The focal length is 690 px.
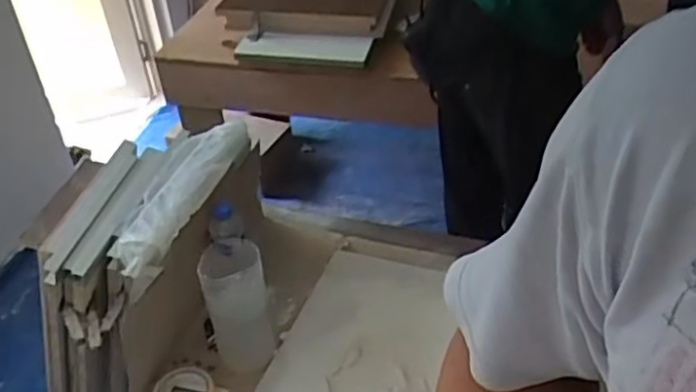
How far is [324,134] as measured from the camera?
2.754 m

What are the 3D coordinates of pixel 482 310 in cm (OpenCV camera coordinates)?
(7.4, 6.4, 38.3)

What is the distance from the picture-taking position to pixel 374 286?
1385mm

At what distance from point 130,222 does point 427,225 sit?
1.318 meters

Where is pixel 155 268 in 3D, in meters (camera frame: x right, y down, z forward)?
(-0.323, 0.122, 1.157)

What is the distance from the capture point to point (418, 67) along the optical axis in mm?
1289

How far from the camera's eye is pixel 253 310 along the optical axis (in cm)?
114.5

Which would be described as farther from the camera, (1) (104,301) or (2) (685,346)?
(1) (104,301)

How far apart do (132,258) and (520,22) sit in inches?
29.96

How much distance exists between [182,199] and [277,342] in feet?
1.016

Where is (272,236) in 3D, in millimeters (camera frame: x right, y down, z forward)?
(-158, 84, 1440)

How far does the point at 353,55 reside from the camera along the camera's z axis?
1.751 m

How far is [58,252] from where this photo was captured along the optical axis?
1151 millimetres

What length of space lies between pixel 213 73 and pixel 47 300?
961 millimetres

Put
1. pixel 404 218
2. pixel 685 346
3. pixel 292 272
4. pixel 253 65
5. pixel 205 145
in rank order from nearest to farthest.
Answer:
pixel 685 346
pixel 205 145
pixel 292 272
pixel 253 65
pixel 404 218

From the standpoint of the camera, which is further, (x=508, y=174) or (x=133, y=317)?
(x=508, y=174)

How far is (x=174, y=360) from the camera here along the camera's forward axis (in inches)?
51.20

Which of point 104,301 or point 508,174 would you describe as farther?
point 508,174

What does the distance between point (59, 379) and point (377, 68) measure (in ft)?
3.477

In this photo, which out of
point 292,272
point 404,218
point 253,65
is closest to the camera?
point 292,272

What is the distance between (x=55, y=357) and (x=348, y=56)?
0.979 metres

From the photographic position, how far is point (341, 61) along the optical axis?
1.789 meters

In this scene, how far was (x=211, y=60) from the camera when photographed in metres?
1.936
